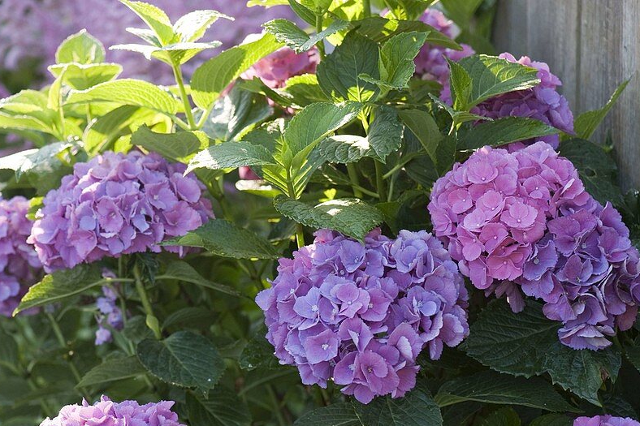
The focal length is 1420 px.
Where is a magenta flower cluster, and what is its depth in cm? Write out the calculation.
Position in the image: (542, 240)
Opposite edges: (451, 170), (634, 313)
Size in the image = sqrt((634 - 451)^2 + (313 - 170)^2) = 232 px
Real size ≈ 18.6 cm
Depth = focal length * real size / size in the image = 1420 * 18.6 / 232 = 113.8 cm
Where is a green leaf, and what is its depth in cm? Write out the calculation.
Position in the image: (503, 392)
Opposite edges: (441, 387), (577, 410)
Size in the image = sqrt((577 - 441)^2 + (410 - 387)^2) = 138 px
Real size ≈ 11.3 cm
Depth = focal length * real size / size in the image = 1420 * 11.3 / 138 = 116.3 cm
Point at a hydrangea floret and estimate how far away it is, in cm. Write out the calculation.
Position in the image: (365, 310)
Opposite edges: (268, 324), (464, 295)
Size in the image = sqrt((464 - 268)^2 + (324 - 295)^2) = 198 px
Real size ≈ 15.7 cm
Depth = focal length * real size / size in the image = 1420 * 15.7 / 198 = 112.6 cm
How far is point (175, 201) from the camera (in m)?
1.280
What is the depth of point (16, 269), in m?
1.427
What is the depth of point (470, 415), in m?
1.260
